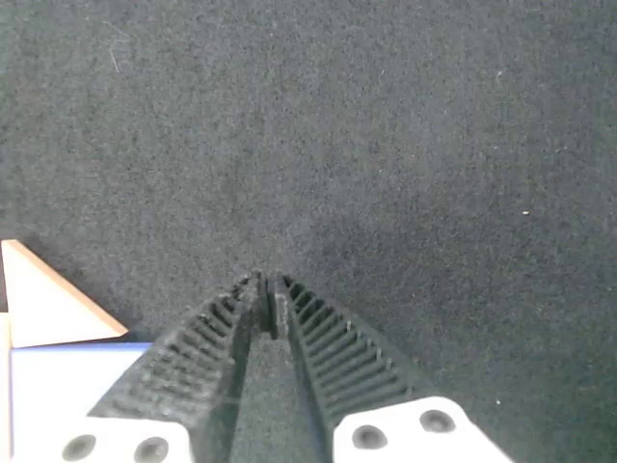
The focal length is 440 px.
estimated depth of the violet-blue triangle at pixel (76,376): 14.1 centimeters
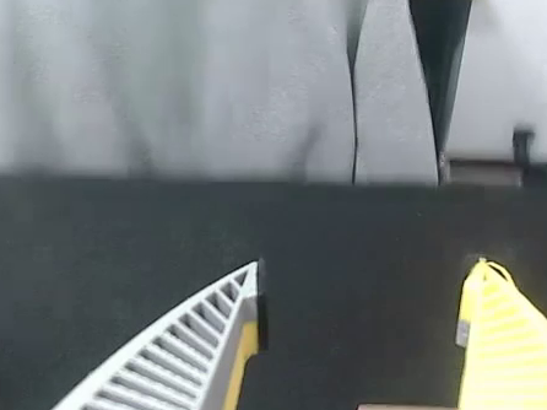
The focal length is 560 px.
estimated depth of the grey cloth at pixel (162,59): 67.7 centimeters
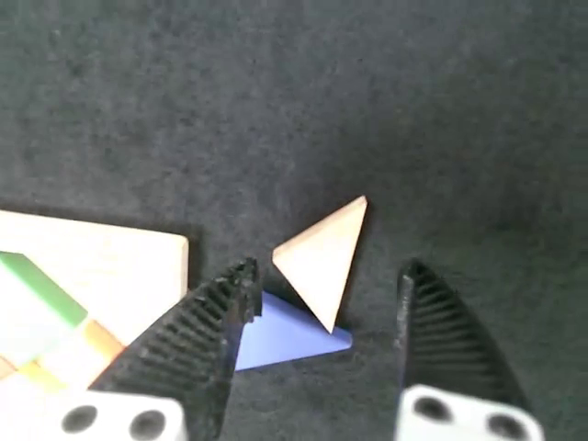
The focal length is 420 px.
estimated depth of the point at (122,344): 16.3 centimeters
